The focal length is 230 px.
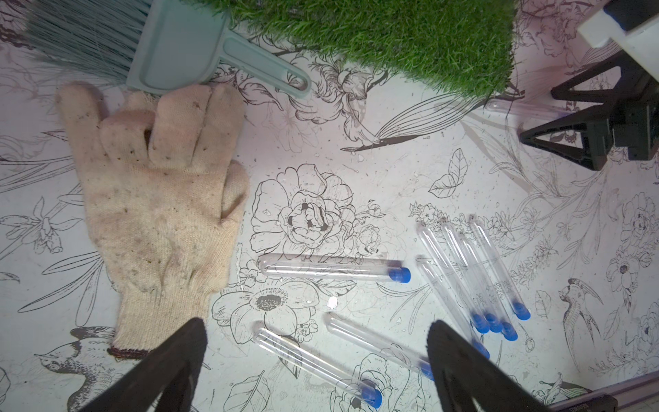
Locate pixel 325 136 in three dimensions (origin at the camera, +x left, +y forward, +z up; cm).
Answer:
(-0.7, 23.1, 6.1)

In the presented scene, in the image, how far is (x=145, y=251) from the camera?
7.11 inches

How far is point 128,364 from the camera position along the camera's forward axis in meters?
0.19

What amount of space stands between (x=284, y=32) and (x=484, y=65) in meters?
0.21

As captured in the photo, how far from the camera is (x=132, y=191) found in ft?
0.58

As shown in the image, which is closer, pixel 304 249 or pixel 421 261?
pixel 304 249

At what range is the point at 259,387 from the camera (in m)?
0.22

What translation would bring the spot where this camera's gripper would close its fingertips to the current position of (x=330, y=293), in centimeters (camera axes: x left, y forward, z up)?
(-1.2, 14.6, -3.9)

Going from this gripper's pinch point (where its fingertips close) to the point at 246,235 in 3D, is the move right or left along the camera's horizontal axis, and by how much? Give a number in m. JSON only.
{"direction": "left", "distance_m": 0.067}

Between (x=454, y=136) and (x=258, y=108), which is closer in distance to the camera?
(x=258, y=108)

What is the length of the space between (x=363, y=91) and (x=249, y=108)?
116mm

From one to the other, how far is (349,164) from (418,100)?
10.9 centimetres

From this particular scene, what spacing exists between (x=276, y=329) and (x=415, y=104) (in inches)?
10.58

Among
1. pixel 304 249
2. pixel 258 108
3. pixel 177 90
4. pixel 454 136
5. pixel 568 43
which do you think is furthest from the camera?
pixel 568 43

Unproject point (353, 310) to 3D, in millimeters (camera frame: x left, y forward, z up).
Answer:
(-37, 251, -110)

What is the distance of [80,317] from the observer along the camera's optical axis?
0.18 meters

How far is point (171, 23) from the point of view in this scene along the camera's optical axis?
0.585ft

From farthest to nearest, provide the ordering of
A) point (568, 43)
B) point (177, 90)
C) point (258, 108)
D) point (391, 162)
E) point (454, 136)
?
point (568, 43) > point (454, 136) > point (391, 162) > point (258, 108) > point (177, 90)

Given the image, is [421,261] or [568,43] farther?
[568,43]

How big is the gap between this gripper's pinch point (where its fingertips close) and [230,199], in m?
0.14

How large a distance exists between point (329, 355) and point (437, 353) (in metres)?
0.18

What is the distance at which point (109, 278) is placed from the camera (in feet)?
0.60

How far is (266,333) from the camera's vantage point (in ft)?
0.72

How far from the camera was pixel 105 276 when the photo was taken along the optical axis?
18.2 cm

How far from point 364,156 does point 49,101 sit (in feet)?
0.84

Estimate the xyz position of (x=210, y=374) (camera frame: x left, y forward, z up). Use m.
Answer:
(0.098, 0.211, -0.147)

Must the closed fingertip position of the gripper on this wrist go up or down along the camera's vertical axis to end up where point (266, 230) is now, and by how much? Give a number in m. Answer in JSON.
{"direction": "up", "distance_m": 0.025}
